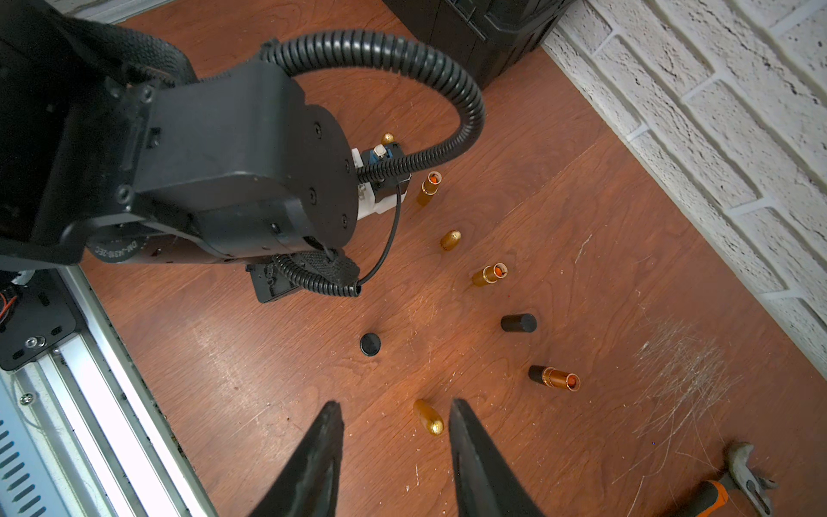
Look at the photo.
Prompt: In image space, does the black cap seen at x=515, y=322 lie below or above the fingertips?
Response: above

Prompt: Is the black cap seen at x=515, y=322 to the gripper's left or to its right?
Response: right

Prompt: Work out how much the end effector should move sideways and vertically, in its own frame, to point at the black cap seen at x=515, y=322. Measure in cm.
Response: 13.2 right; 13.0 down

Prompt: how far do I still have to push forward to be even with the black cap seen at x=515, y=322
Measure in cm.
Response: 21.0

